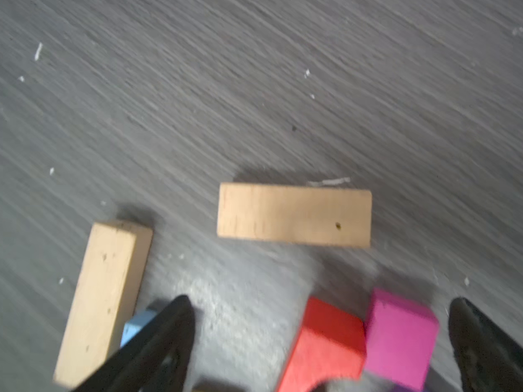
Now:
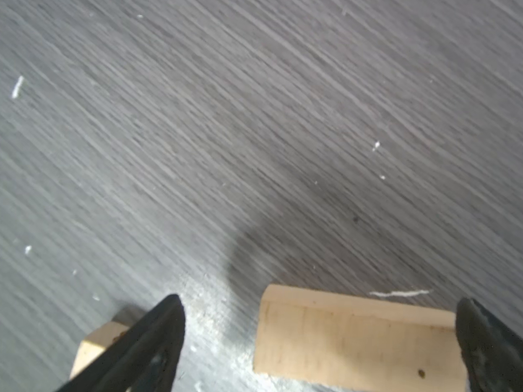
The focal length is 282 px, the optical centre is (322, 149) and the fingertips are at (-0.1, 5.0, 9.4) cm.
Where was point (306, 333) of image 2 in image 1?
[254, 205]
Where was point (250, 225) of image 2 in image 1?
[215, 140]
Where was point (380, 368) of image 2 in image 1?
[308, 225]
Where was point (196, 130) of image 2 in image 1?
[172, 72]
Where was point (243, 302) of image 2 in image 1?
[212, 197]
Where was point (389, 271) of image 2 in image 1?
[320, 166]
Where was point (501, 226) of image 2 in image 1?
[403, 126]
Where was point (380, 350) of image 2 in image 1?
[307, 212]
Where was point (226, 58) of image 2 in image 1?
[192, 17]
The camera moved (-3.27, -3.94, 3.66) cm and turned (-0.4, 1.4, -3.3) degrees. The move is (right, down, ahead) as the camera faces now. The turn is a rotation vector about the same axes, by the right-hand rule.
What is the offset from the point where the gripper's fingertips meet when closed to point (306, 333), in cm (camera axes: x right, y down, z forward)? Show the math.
Same point in image 1: (254, 205)
Lens distortion: small
Corrected for the turn = (254, 205) rotated by (0.4, -1.4, 3.3) degrees = (244, 199)
Parallax in y = 199 - 333 = -134 px
Pixels from centre = 199 - 149 = 50 px
Depth = (focal length * move down - pixels from centre * move ahead) / parallax = (282 * (-3.94) - 50 * 3.66) / (-134) = (-1111.08 - 183) / (-134) = -1294.08 / (-134) = 9.7 cm
Right of the camera ≈ -0.5 cm
Down from the camera ≈ 5.9 cm
From the fingertips = (right, down, depth) - fingertips = (-0.5, 5.9, 9.7) - (-0.1, 5.0, 9.4) = (-0.4, 0.9, 0.3) cm
Between the fingers? yes
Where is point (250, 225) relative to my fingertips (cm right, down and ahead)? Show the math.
Same point in image 1: (215, 140)
Lens distortion: small
Corrected for the turn = (215, 140) rotated by (0.4, -1.4, 3.3) degrees = (208, 132)
Parallax in y = 132 - 225 = -93 px
Pixels from centre = 132 - 149 = -17 px
Depth = (focal length * move down - pixels from centre * move ahead) / parallax = (282 * (-3.94) - (-17) * 3.66) / (-93) = (-1111.08 - (-62.22)) / (-93) = -1048.86 / (-93) = 11.3 cm
Right of the camera = (x - centre x) * depth / focal length = (250 - 322) * 11.3 / 282 = -2.9 cm
Down from the camera = (y - centre y) * depth / focal length = (225 - 149) * 11.3 / 282 = 3.0 cm
From the fingertips = (right, down, depth) - fingertips = (-2.9, 3.0, 11.3) - (-0.1, 5.0, 9.4) = (-2.8, -2.0, 1.9) cm
Between the fingers? no
